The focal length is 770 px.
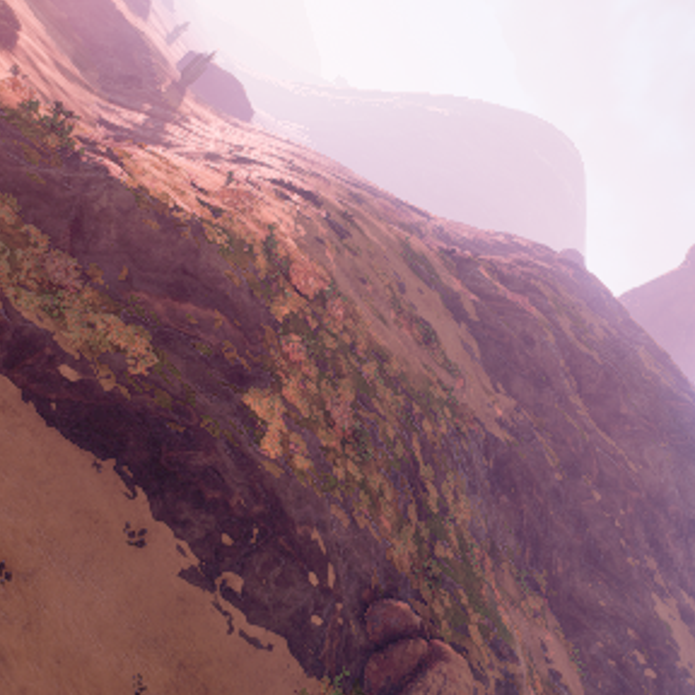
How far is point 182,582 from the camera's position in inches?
762

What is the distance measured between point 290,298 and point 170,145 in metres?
24.6

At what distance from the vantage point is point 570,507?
42.8m

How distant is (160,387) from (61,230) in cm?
537

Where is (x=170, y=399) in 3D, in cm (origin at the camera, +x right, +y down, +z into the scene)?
(-481, 142, 2200)

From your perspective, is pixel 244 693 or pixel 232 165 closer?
pixel 244 693

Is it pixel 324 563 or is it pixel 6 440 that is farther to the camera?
pixel 324 563

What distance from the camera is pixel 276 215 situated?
1334 inches

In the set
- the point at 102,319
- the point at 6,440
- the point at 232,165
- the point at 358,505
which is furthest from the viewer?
the point at 232,165

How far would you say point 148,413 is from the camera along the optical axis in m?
21.2

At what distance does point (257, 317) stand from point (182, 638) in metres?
11.3

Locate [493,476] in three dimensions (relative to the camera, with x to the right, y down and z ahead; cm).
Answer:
(757, 655, 3885)

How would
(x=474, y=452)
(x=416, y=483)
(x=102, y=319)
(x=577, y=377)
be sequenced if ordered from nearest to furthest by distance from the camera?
1. (x=102, y=319)
2. (x=416, y=483)
3. (x=474, y=452)
4. (x=577, y=377)

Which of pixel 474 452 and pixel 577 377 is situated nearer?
pixel 474 452

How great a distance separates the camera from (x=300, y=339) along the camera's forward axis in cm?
2714

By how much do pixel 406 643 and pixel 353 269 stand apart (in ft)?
61.3

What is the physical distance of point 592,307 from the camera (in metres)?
66.9

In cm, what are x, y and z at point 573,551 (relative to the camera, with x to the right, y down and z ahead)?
(1242, 1108, 4123)

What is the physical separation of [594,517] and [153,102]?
43.5 m

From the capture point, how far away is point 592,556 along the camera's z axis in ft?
137

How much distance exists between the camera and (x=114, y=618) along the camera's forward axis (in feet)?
55.2

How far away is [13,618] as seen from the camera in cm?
1427

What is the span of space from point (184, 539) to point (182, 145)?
34.7 meters
